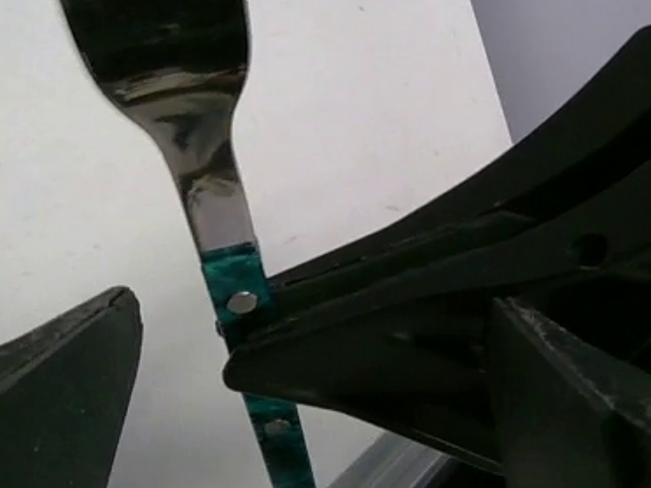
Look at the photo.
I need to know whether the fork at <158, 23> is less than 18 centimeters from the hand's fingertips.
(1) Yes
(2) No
(1)
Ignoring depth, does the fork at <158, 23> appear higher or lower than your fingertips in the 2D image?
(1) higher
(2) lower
(1)
